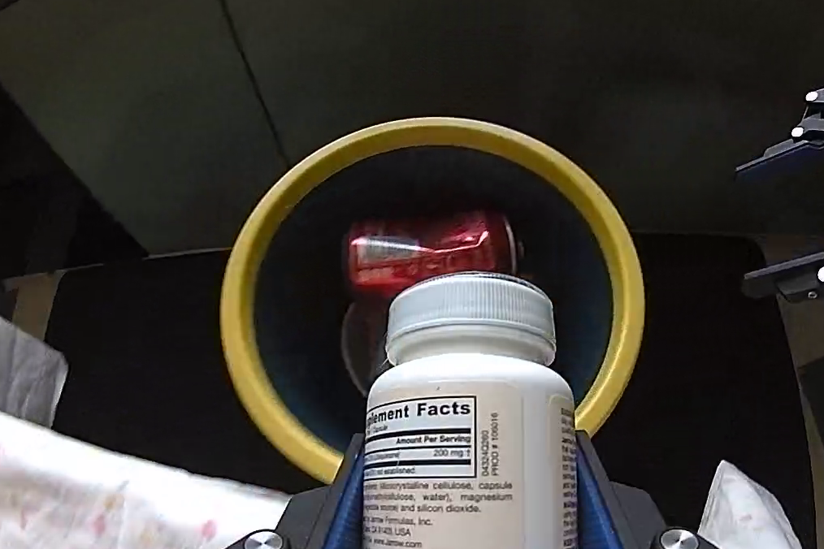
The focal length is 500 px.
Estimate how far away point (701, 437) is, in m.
0.856
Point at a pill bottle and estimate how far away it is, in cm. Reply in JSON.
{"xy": [469, 438], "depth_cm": 8.9}
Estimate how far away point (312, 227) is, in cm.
30.5
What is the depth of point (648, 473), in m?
0.834
